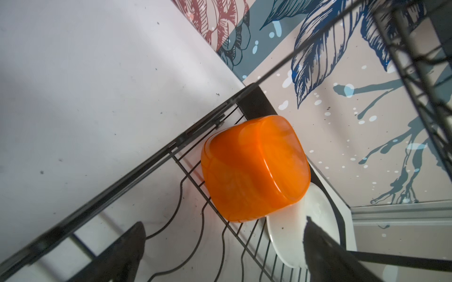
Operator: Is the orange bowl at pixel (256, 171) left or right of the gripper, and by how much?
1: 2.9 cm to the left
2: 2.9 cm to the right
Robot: 2
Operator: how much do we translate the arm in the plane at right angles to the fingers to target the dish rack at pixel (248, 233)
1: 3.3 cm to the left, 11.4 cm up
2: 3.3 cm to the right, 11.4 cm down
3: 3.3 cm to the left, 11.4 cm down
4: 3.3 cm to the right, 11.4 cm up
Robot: 2
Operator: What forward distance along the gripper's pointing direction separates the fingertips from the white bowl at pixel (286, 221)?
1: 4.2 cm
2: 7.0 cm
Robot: 2
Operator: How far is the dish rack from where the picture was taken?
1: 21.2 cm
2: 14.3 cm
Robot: 1
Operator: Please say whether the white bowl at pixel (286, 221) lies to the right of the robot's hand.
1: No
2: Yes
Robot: 2
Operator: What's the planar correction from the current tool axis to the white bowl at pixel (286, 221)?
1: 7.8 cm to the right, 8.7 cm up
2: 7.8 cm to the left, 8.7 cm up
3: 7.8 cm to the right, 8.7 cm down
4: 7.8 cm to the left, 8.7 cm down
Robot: 3
